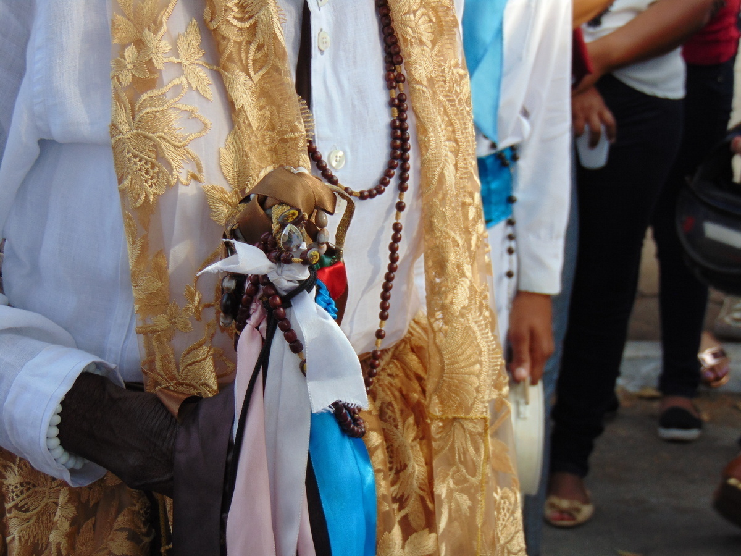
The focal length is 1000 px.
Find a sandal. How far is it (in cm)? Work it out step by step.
Location: (569, 509)
Edge pixels: (544, 509), (593, 513)
Apparent size = √((593 − 544)² + (513 − 509)²) = 49 px
Actual size ≈ 10.8 cm
Depth = focal length × actual size ÷ apparent size = 1000 × 10.8 ÷ 49 = 220.4 cm
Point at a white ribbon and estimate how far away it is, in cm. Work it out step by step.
Location: (310, 328)
Edge pixels: (228, 240), (360, 407)
Apparent size = √((360 − 228)² + (407 − 240)²) = 213 px
Actual size ≈ 23.2 cm
Depth = focal length × actual size ÷ apparent size = 1000 × 23.2 ÷ 213 = 108.9 cm
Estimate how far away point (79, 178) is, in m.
1.194
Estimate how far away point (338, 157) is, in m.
1.243
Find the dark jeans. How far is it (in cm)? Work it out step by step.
Location: (610, 262)
Edge pixels: (565, 470), (642, 93)
Apparent size = √((642 − 565)² + (470 − 93)²) = 385 px
Actual size ≈ 78.7 cm
Depth = focal length × actual size ÷ apparent size = 1000 × 78.7 ÷ 385 = 204.4 cm
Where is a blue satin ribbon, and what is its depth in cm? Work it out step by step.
Location: (496, 186)
Edge pixels: (494, 225), (496, 152)
Apparent size = √((496 − 494)² + (225 − 152)²) = 73 px
Actual size ≈ 11.8 cm
Depth = focal length × actual size ÷ apparent size = 1000 × 11.8 ÷ 73 = 161.6 cm
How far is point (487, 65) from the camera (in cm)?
153.1
